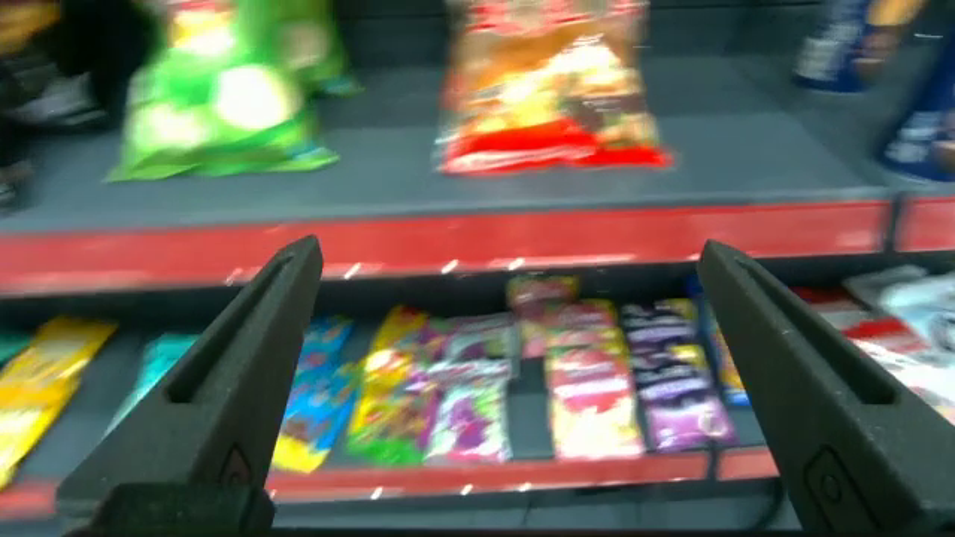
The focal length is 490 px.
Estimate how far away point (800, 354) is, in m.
0.089
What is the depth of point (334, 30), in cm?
49.8
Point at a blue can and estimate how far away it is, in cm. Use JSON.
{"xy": [916, 154], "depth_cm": 37.5}
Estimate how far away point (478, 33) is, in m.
0.399
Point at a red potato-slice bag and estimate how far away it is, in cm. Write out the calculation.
Position in the image: (545, 103)
Endpoints: (446, 87), (642, 87)
Span in the image = 642 − 446 = 196 px
Actual span ≈ 15.9 cm
Depth = focal length × actual span ÷ span in the image = 490 × 15.9 ÷ 196 = 39.8 cm
